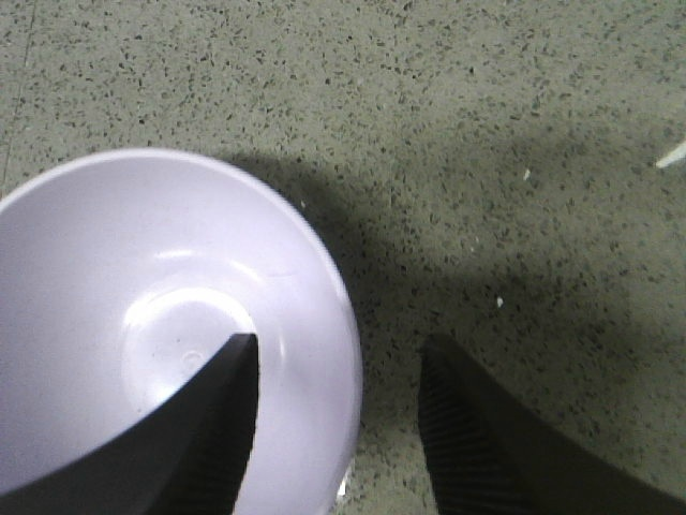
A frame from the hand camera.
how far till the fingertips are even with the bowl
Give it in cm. The bowl is 8 cm ahead.
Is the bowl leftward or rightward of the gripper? For the bowl, it's left.
